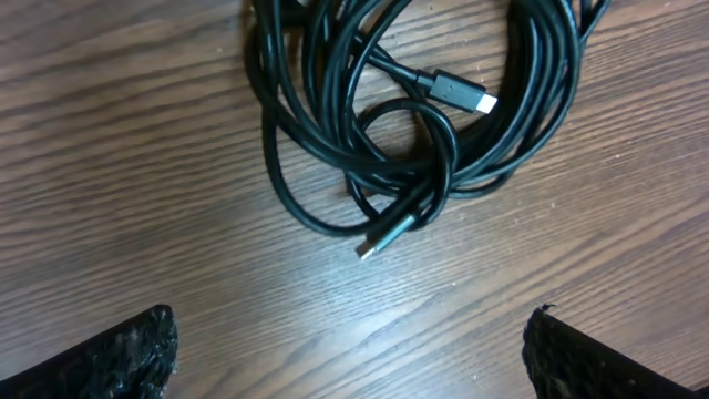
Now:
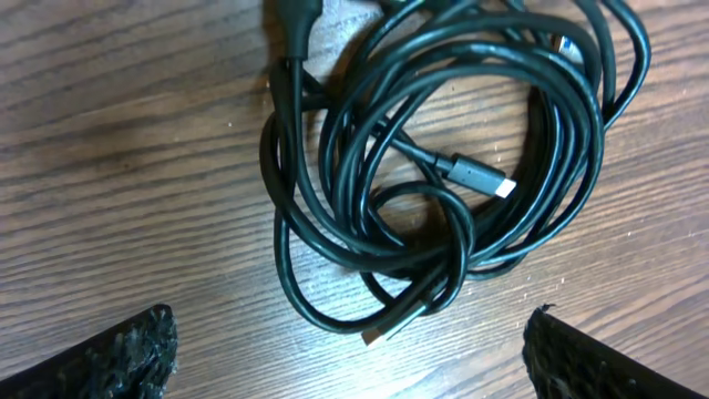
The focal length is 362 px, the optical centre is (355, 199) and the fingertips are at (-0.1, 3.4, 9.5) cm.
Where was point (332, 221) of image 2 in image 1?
[319, 131]
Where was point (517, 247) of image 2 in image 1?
[503, 164]
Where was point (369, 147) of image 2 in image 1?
[350, 61]
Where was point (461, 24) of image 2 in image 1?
out of view
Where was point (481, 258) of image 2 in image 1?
[467, 176]
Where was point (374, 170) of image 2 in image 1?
[356, 82]
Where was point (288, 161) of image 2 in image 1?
[271, 65]
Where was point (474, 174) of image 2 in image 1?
[455, 90]
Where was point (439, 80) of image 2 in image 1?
out of view
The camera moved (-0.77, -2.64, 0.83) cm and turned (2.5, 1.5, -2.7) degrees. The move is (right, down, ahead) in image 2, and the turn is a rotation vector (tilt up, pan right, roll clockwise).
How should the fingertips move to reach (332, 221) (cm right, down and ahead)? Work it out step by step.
In image 1: (319, 131)
Lens distortion: small
Corrected for the turn = (319, 131) rotated by (-2.5, -1.5, 2.7) degrees = (313, 145)
Disparity in y = 145 - 221 = -76 px
Pixels from centre = 145 - 199 = -54 px
Depth = (focal length * move down - pixels from centre * move ahead) / disparity = (362 * (-2.64) - (-54) * 0.83) / (-76) = (-955.68 - (-44.82)) / (-76) = -910.86 / (-76) = 12.0 cm
Right of the camera = (x - centre x) * depth / focal length = (332 - 355) * 12.0 / 362 = -0.8 cm
Down from the camera = (y - centre y) * depth / focal length = (221 - 199) * 12.0 / 362 = 0.7 cm
Offset = (right, down, depth) - fingertips = (-0.8, 0.7, 12.0) - (-0.1, 3.4, 9.5) = (-0.7, -2.7, 2.5) cm
Between the fingers? no
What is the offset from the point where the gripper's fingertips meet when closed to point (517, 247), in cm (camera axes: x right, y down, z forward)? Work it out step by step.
In image 1: (503, 164)
Lens distortion: small
Corrected for the turn = (503, 164) rotated by (-2.5, -1.5, 2.7) degrees = (493, 187)
Disparity in y = 187 - 247 = -60 px
Pixels from centre = 187 - 199 = -12 px
Depth = (focal length * move down - pixels from centre * move ahead) / disparity = (362 * (-2.64) - (-12) * 0.83) / (-60) = (-955.68 - (-9.96)) / (-60) = -945.72 / (-60) = 15.8 cm
Right of the camera = (x - centre x) * depth / focal length = (517 - 355) * 15.8 / 362 = 7.1 cm
Down from the camera = (y - centre y) * depth / focal length = (247 - 199) * 15.8 / 362 = 2.1 cm
Offset = (right, down, depth) - fingertips = (7.1, 2.1, 15.8) - (-0.1, 3.4, 9.5) = (7.2, -1.3, 6.3) cm
Between the fingers? no
